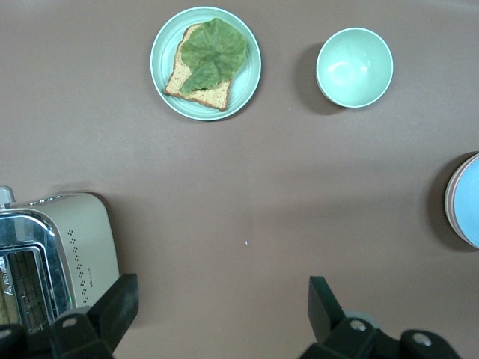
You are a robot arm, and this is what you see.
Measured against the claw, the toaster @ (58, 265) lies left.
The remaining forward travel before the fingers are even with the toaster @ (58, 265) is 8.9 inches.
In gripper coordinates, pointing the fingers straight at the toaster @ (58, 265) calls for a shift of 9.5 inches left and 2.8 inches down.
